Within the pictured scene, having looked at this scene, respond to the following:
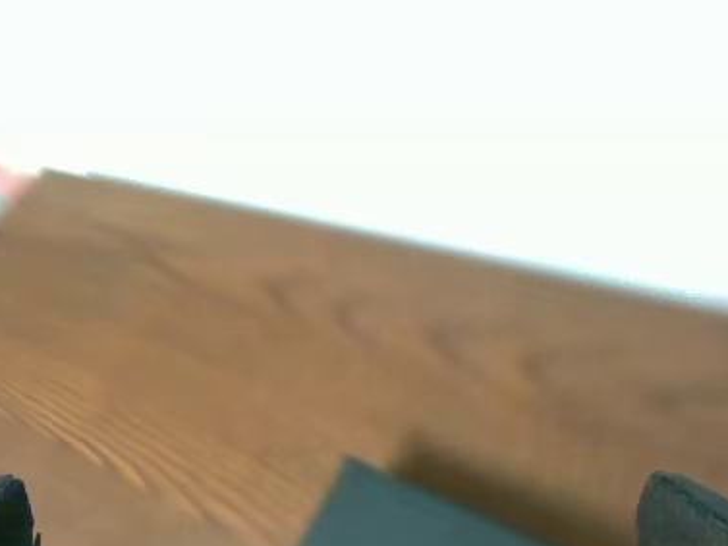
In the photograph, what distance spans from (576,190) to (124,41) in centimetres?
51.1

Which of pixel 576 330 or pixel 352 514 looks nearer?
pixel 352 514

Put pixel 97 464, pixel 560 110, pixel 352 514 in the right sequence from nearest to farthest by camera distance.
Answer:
pixel 352 514 < pixel 560 110 < pixel 97 464

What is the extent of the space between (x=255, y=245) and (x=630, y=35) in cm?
46.9

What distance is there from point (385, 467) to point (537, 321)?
20.3 cm

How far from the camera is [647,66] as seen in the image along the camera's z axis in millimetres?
455

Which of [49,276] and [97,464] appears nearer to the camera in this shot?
[97,464]

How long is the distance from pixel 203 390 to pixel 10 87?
22.96 inches

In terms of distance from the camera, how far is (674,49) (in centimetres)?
43.8

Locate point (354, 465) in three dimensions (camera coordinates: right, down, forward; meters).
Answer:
(-0.008, 0.149, 0.480)

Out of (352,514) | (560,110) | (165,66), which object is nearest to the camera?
(352,514)

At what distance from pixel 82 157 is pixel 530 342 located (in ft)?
2.367

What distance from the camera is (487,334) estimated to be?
0.618m

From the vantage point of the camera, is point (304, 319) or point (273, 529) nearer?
point (273, 529)

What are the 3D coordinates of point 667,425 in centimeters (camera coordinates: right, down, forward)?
(24.9, 12.6, 52.7)

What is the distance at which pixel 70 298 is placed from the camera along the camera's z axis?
789 millimetres

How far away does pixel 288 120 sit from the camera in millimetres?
672

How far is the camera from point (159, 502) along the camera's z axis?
58.7 cm

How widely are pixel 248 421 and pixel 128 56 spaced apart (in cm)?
43.9

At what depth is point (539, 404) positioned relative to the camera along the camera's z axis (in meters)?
0.563

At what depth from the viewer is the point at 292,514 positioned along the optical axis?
552mm

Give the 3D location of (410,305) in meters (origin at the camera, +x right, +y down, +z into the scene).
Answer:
(0.047, 0.035, 0.659)

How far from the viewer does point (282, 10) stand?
1.856ft
